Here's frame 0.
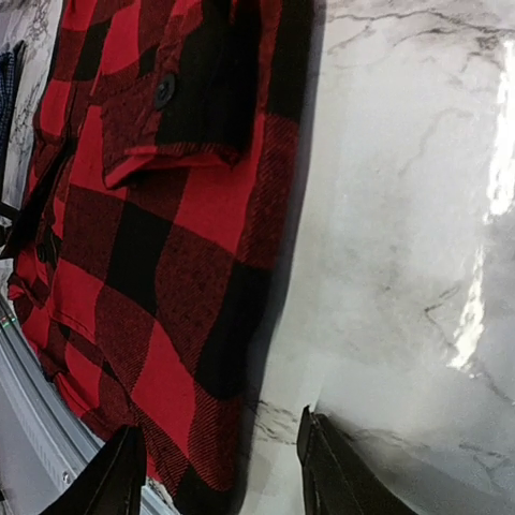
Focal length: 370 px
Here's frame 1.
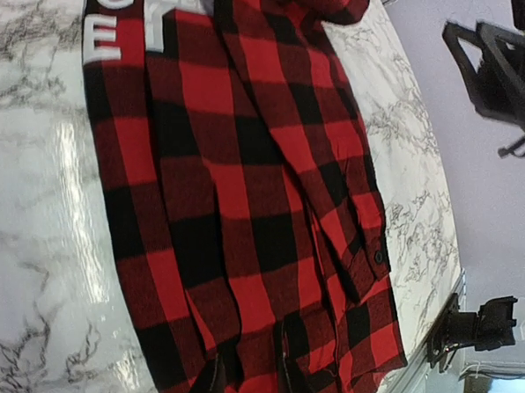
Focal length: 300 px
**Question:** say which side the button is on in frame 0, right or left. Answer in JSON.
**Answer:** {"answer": "left"}

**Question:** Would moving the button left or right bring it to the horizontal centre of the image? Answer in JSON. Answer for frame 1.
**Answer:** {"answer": "left"}

